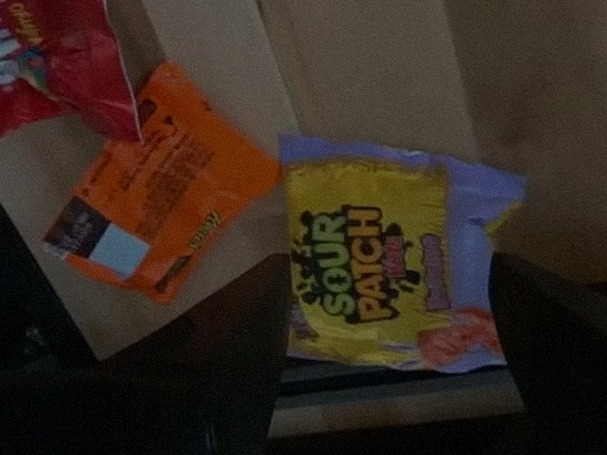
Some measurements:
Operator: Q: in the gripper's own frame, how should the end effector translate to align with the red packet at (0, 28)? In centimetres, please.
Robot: 10.5 left; 5.2 up
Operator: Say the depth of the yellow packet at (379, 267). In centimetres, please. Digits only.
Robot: 14.6
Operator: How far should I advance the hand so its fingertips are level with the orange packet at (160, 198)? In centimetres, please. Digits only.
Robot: 5.2
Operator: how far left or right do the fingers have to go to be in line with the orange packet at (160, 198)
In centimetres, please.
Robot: 7.5 left
